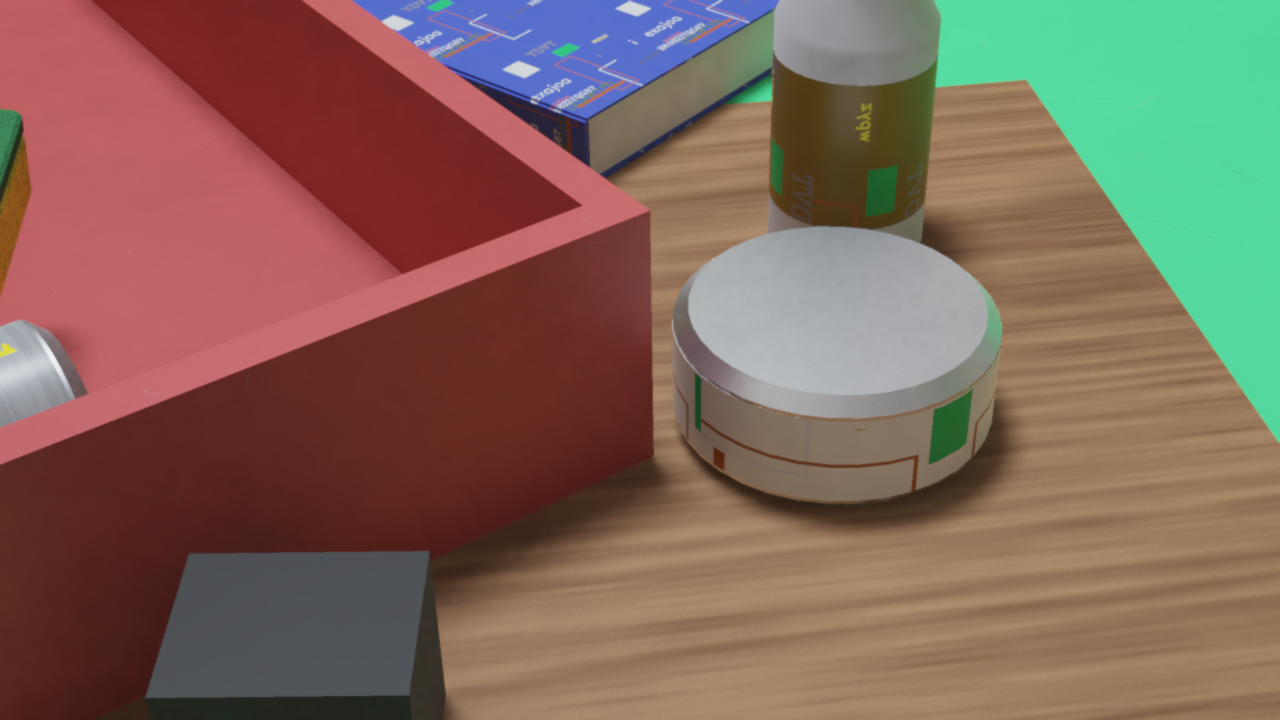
1. Say the depth of the can seen at <835, 365>.
0.440 m
2. Is distance camera to the block seen at <301, 639> smaller than 0.2 m? (Y/N)
N
3. Work out whether the spot at pixel <288, 657> or the spot at pixel <167, 346> is the more distant one.
the spot at pixel <167, 346>
